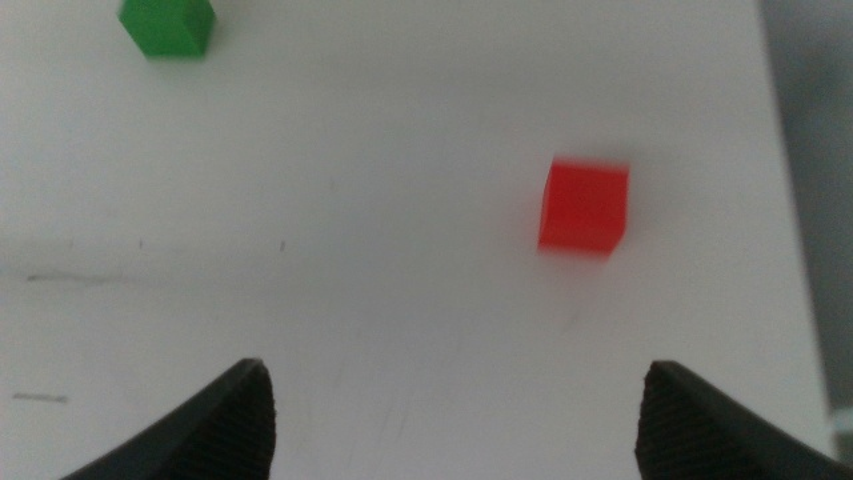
Question: How wide does the red cube located at 584,207 measure?
Answer: ~0.053 metres

Question: Find the depth of the red cube located at 584,207.
Answer: ~0.378 metres

